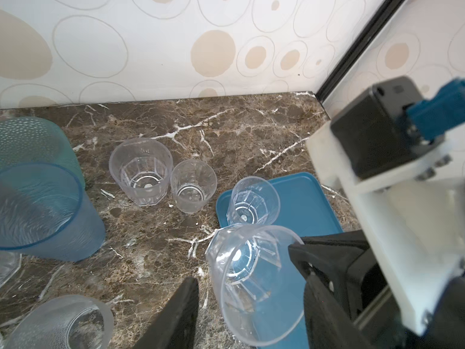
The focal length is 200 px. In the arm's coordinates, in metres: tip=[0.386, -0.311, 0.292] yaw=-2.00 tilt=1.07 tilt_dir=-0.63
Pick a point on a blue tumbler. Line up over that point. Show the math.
Blue tumbler: at (31, 212)
Where the gripper would land: (220, 296)
Gap right in the image: about -0.208 m
Gap up in the image: about 0.086 m
Image right, in the arm's axes = (cos(yaw), sin(yaw)) = (cos(-2.00), sin(-2.00)) = (-0.416, -0.909)
Image up, in the arm's axes = (-sin(yaw), cos(yaw)) = (0.909, -0.416)
Move = gap right * image right + gap up * image up = -0.208 * (-0.416, -0.909) + 0.086 * (0.909, -0.416) = (0.165, 0.153) m
Goal = tip + move = (0.386, -0.311) + (0.165, 0.153) = (0.551, -0.158) m
Length of the move = sqrt(0.165^2 + 0.153^2) = 0.225 m
Already lined up (within 0.02 m)? 0.225 >= 0.02, so no
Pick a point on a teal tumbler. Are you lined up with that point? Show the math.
Teal tumbler: at (21, 140)
Where the gripper would land: (220, 296)
Gap right in the image: about -0.244 m
Gap up in the image: about 0.165 m
Image right, in the arm's axes = (cos(yaw), sin(yaw)) = (cos(-2.00), sin(-2.00)) = (-0.416, -0.909)
Image up, in the arm's axes = (-sin(yaw), cos(yaw)) = (0.909, -0.416)
Move = gap right * image right + gap up * image up = -0.244 * (-0.416, -0.909) + 0.165 * (0.909, -0.416) = (0.251, 0.153) m
Goal = tip + move = (0.386, -0.311) + (0.251, 0.153) = (0.637, -0.158) m
Length of the move = sqrt(0.251^2 + 0.153^2) = 0.294 m
Lined up (within 0.02 m)? 0.294 >= 0.02, so no
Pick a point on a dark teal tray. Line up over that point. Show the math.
Dark teal tray: at (307, 215)
Where the gripper would land: (220, 296)
Gap right in the image: about 0.235 m
Gap up in the image: about 0.161 m
Image right, in the arm's axes = (cos(yaw), sin(yaw)) = (cos(-2.00), sin(-2.00)) = (-0.416, -0.909)
Image up, in the arm's axes = (-sin(yaw), cos(yaw)) = (0.909, -0.416)
Move = gap right * image right + gap up * image up = 0.235 * (-0.416, -0.909) + 0.161 * (0.909, -0.416) = (0.049, -0.281) m
Goal = tip + move = (0.386, -0.311) + (0.049, -0.281) = (0.435, -0.592) m
Length of the move = sqrt(0.049^2 + (-0.281)^2) = 0.285 m
Already lined up (within 0.02 m)? 0.285 >= 0.02, so no
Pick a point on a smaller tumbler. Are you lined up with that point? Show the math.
Smaller tumbler: at (193, 180)
Where the gripper would land: (220, 296)
Gap right in the image: about -0.023 m
Gap up in the image: about 0.193 m
Image right, in the arm's axes = (cos(yaw), sin(yaw)) = (cos(-2.00), sin(-2.00)) = (-0.416, -0.909)
Image up, in the arm's axes = (-sin(yaw), cos(yaw)) = (0.909, -0.416)
Move = gap right * image right + gap up * image up = -0.023 * (-0.416, -0.909) + 0.193 * (0.909, -0.416) = (0.185, -0.059) m
Goal = tip + move = (0.386, -0.311) + (0.185, -0.059) = (0.571, -0.370) m
Length of the move = sqrt(0.185^2 + (-0.059)^2) = 0.194 m
Lined up (within 0.02 m)? 0.194 >= 0.02, so no
